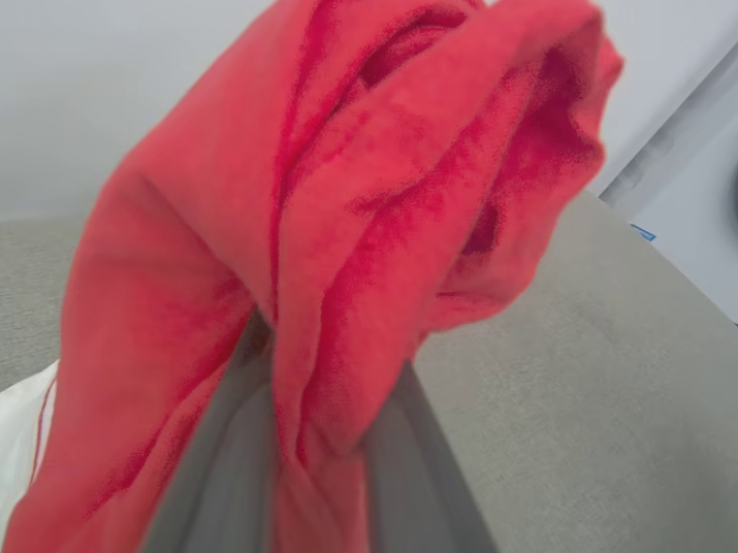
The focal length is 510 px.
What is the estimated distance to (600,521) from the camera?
0.348m

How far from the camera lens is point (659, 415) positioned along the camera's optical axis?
0.446 m

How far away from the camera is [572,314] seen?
1.613 feet

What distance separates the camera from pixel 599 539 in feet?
1.117

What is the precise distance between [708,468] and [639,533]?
120 millimetres

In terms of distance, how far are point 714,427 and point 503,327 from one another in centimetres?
22.1

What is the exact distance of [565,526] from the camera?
13.17 inches

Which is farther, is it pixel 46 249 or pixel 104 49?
pixel 104 49

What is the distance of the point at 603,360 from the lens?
46.2 centimetres

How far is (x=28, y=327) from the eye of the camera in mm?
283

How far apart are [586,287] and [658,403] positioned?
0.431ft

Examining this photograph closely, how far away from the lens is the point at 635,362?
48.1 cm

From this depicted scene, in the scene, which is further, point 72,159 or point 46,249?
point 72,159

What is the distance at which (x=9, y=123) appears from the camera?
1.454 feet

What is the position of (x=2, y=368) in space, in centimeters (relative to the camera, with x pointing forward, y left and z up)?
(26.2, 19.7, -5.0)

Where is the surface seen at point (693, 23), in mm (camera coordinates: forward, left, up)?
(822, -534, 418)

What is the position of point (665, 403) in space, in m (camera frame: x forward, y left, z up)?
(0.460, -0.260, -0.112)

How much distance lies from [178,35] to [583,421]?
48.7cm

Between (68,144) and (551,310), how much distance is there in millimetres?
501

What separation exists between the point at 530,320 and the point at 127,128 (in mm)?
438
